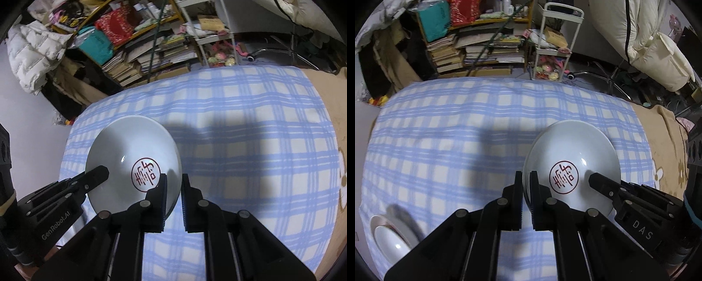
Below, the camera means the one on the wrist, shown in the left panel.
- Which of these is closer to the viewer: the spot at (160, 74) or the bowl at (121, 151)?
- the bowl at (121, 151)
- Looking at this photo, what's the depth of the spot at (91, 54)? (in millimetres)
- roughly 630 mm
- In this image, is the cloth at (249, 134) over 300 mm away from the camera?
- no
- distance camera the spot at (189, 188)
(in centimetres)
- roughly 9.6 cm
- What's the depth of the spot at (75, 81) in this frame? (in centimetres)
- roughly 75.6 cm
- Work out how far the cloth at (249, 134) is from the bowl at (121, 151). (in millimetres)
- roughly 175 mm
